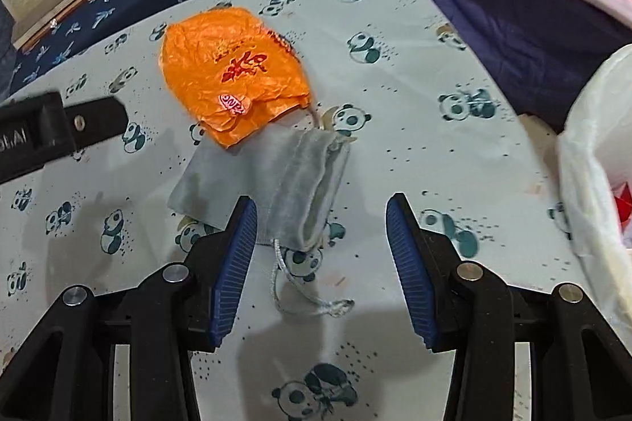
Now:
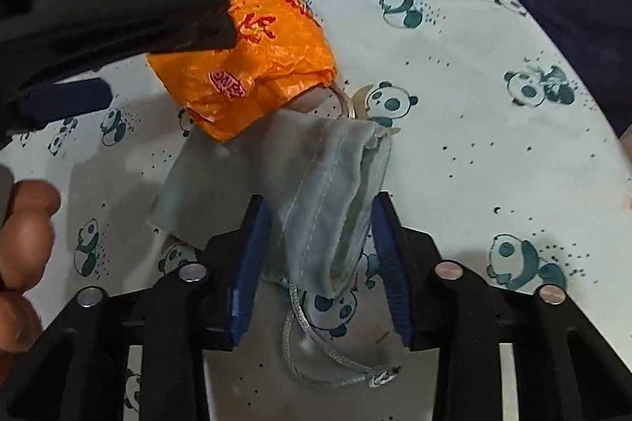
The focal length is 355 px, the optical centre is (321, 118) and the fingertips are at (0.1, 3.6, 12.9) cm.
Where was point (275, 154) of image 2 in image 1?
[266, 154]
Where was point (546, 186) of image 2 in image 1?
[465, 176]
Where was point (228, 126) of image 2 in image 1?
[232, 134]
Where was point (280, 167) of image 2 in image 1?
[269, 163]
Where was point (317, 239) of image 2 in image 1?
[294, 209]
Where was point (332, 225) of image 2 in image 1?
[305, 200]
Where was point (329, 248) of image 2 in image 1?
[302, 216]
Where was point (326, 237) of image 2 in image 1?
[301, 208]
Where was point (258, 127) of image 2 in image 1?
[253, 136]
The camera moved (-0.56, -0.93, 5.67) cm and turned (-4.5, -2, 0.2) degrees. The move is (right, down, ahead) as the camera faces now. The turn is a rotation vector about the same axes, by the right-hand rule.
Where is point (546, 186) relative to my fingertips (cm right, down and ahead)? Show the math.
Same point in image 1: (465, 176)
Lens distortion: too large to triangulate
Depth ≈ 11.2 cm
Right of the camera ≈ 8.5 cm
Down from the camera ≈ 2.5 cm
Offset = (right, down, depth) - fingertips = (8.5, 2.5, 11.2) - (0.1, 3.6, 12.9) = (8.4, -1.1, -1.7) cm
Between the fingers? no
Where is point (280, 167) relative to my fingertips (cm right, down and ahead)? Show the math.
Same point in image 1: (269, 163)
Lens distortion: small
Corrected for the turn = (269, 163) rotated by (4.5, 2, -0.2) degrees = (282, 135)
Disparity in y = 135 - 167 = -32 px
Pixels from centre = 135 - 118 = 17 px
Depth = (focal length × move down - pixels from centre × move ahead) / disparity = (355 × (-0.93) - 17 × 5.67) / (-32) = (-330.15 - 96.39) / (-32) = -426.54 / (-32) = 13.3 cm
Right of the camera = (x - centre x) × depth / focal length = (280 - 321) × 13.3 / 355 = -1.5 cm
Down from the camera = (y - centre y) × depth / focal length = (167 - 118) × 13.3 / 355 = 1.8 cm
Offset = (right, down, depth) - fingertips = (-1.5, 1.8, 13.3) - (0.1, 3.6, 12.9) = (-1.6, -1.8, 0.4) cm
Between the fingers? maybe
